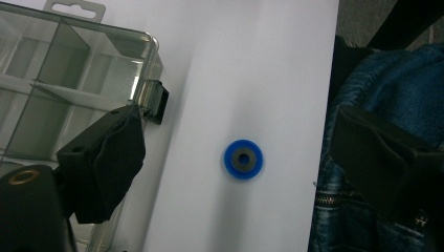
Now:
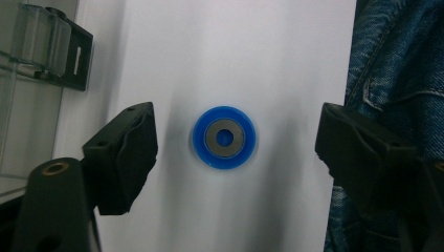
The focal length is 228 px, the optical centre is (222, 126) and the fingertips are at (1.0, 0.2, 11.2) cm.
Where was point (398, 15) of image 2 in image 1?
[369, 86]
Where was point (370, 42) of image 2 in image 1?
[348, 104]
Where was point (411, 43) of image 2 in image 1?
[375, 107]
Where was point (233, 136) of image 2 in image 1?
[249, 158]
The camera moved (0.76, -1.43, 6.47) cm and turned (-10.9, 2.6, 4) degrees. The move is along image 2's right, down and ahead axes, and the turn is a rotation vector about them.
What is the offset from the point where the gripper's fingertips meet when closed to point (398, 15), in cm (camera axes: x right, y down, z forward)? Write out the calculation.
Same point in image 1: (369, 86)
Lens distortion: small
Without the rotation = (369, 86) rotated by (10.9, -2.6, -4) degrees = (358, 31)
Parallax in x = 358 - 398 = -40 px
Pixels from centre = 358 - 222 = 136 px
Depth = (focal length * move right - pixels from centre * move ahead) / parallax = (228 * 0.76 - 136 * 6.47) / (-40) = (173.28 - 879.92) / (-40) = -706.64 / (-40) = 17.7 cm
Right of the camera ~ 13.8 cm
Down from the camera ~ -8.7 cm
Offset = (right, down, depth) - fingertips = (13.8, -8.7, 17.7) - (1.0, 0.2, 11.2) = (12.8, -8.9, 6.5) cm
Is that point where the fingertips would close? no
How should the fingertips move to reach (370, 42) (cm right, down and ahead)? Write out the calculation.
Same point in image 1: (348, 104)
Lens distortion: small
Without the rotation = (348, 104) rotated by (10.9, -2.6, -4) degrees = (336, 51)
Parallax in x = 336 - 370 = -34 px
Pixels from centre = 336 - 222 = 114 px
Depth = (focal length * move right - pixels from centre * move ahead) / parallax = (228 * 0.76 - 114 * 6.47) / (-34) = (173.28 - 737.58) / (-34) = -564.3 / (-34) = 16.6 cm
Right of the camera = (x - centre x) * depth / focal length = (370 - 222) * 16.6 / 228 = 10.8 cm
Down from the camera = (y - centre y) * depth / focal length = (42 - 126) * 16.6 / 228 = -6.1 cm
Offset = (right, down, depth) - fingertips = (10.8, -6.1, 16.6) - (1.0, 0.2, 11.2) = (9.8, -6.3, 5.4) cm
Is that point where the fingertips would close? no
